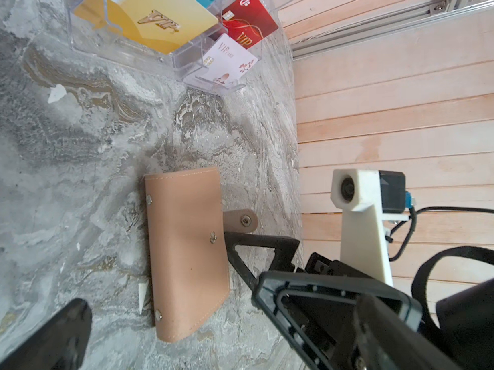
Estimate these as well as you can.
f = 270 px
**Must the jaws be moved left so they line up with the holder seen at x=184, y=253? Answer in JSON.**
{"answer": true}

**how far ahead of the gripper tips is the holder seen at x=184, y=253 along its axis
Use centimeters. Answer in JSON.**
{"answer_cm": 7.8}

